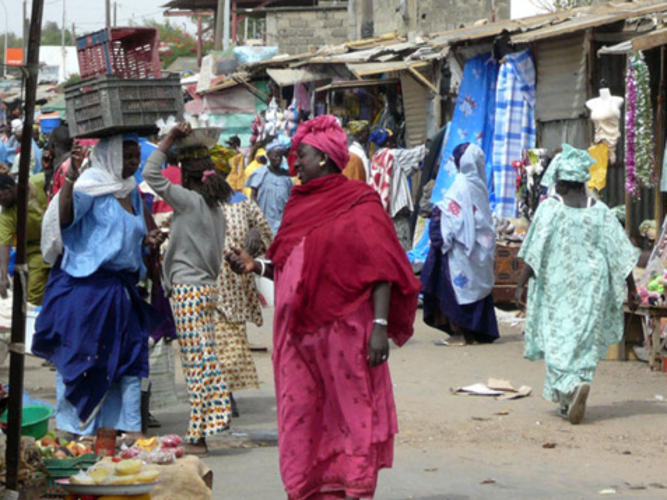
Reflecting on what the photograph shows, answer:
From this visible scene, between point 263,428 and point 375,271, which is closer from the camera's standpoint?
point 375,271

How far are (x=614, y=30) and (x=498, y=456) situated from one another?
25.9ft

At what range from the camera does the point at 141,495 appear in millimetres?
5732

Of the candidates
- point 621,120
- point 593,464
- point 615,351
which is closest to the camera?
point 593,464

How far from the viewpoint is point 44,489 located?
6255mm

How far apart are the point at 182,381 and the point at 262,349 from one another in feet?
6.74

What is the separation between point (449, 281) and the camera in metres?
14.1

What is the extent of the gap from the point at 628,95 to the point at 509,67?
3.27 metres

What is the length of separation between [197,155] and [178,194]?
33cm

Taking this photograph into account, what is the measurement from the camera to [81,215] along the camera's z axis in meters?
7.79

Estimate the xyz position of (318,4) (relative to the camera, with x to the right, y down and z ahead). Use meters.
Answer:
(-0.48, -7.73, 44.21)

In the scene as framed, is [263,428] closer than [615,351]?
Yes

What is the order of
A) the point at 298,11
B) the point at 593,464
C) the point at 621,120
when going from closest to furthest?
the point at 593,464 < the point at 621,120 < the point at 298,11

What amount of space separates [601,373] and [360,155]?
704 cm

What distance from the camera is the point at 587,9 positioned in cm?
1772

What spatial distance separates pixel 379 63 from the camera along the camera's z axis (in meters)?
20.6

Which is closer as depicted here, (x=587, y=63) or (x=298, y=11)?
(x=587, y=63)

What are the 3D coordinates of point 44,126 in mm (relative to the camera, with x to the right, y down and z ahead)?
(-7093, -3035, 34618)

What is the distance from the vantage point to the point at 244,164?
87.9 feet

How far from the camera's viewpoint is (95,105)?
7.81 metres

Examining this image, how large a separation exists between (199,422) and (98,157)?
1796mm

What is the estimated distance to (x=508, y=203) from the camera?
17442 millimetres

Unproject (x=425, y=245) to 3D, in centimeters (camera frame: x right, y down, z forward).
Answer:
(122, -6, 1858)
